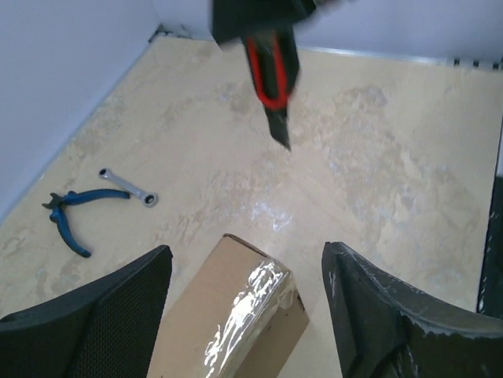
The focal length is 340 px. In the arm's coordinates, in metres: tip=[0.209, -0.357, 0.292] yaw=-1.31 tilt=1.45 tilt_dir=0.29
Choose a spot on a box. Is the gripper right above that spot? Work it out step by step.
Box: pixel (236, 320)
Spot straight below the gripper: (313, 352)
Offset right in the image ≈ -0.034 m
Offset up in the image ≈ -0.007 m (measured in the arm's xy plane; from this camera angle, the point appears above the landing spot)
Image right, in the arm's axes = (cos(yaw), sin(yaw)) = (cos(-1.31), sin(-1.31)) = (0.258, -0.966)
Image up, in the arm's axes = (-sin(yaw), cos(yaw)) = (0.966, 0.258)
Move = offset right × image right + offset up × image up = -0.034 × (0.258, -0.966) + (-0.007) × (0.966, 0.258) = (-0.016, 0.031) m
New position = tip + move = (0.209, -0.357) + (-0.016, 0.031) = (0.193, -0.326) m
Distance to move = √((-0.016)² + 0.031²) = 0.035 m
Lined up (within 0.02 m)? 0.035 ≥ 0.02, so no
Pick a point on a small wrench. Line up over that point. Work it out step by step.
Small wrench: pixel (148, 197)
Spot straight below the gripper: (313, 352)
Offset right in the image ≈ -0.239 m
Offset up in the image ≈ 0.228 m
Image right, in the arm's axes = (cos(yaw), sin(yaw)) = (cos(-1.31), sin(-1.31)) = (0.258, -0.966)
Image up, in the arm's axes = (-sin(yaw), cos(yaw)) = (0.966, 0.258)
Move = offset right × image right + offset up × image up = -0.239 × (0.258, -0.966) + 0.228 × (0.966, 0.258) = (0.159, 0.290) m
New position = tip + move = (0.209, -0.357) + (0.159, 0.290) = (0.368, -0.067) m
Distance to move = √(0.159² + 0.290²) = 0.331 m
Lined up before the move (within 0.02 m)? 0.331 ≥ 0.02, so no
